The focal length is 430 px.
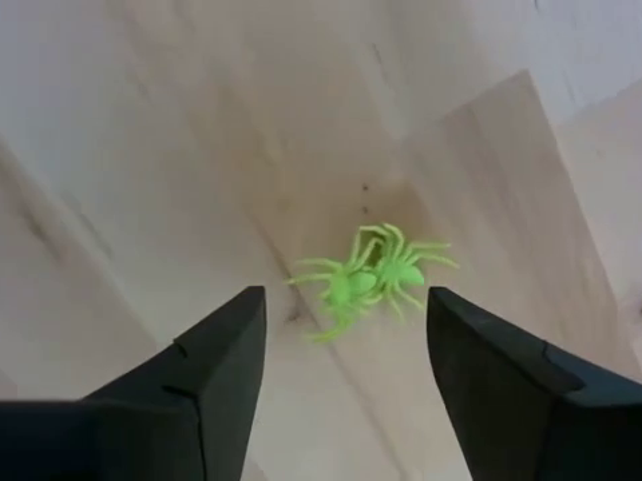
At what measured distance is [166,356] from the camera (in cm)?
6.9

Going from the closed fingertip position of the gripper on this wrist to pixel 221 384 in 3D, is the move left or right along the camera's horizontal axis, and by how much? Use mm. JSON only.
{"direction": "left", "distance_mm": 24}

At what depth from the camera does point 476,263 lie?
13.7cm

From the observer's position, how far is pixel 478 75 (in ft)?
0.396

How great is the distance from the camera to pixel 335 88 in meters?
0.118

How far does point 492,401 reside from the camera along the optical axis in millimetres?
76

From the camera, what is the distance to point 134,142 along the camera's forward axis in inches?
4.57

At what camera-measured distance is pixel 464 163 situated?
5.01 inches

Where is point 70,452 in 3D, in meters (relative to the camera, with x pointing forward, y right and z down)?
(0.034, -0.020, 0.017)

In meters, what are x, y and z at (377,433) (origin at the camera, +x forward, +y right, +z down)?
(0.151, 0.020, 0.067)

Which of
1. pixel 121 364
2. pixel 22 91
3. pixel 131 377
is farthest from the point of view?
pixel 121 364

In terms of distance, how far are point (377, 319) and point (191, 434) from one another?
9.1 cm

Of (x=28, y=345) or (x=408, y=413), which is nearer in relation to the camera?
(x=28, y=345)

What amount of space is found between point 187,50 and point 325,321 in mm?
86

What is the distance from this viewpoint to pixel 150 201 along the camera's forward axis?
0.121 m

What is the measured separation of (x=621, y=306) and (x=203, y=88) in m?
0.149

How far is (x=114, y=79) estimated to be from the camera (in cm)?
11.1

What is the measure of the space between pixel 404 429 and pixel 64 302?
0.117m

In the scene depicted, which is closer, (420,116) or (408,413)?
(420,116)

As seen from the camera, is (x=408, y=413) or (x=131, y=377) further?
(x=408, y=413)

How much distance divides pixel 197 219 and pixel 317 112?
4.5 cm

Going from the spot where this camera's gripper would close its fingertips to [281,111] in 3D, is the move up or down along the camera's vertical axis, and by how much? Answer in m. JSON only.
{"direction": "up", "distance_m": 0.053}

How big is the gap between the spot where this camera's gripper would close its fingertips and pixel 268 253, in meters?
0.035

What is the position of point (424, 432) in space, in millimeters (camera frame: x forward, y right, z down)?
(152, 36, 67)

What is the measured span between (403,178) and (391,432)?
0.289 feet

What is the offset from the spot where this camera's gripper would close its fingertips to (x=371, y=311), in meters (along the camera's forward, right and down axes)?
(0.028, 0.006, 0.004)

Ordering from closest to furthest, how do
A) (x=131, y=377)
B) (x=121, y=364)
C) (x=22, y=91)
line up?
(x=131, y=377) → (x=22, y=91) → (x=121, y=364)
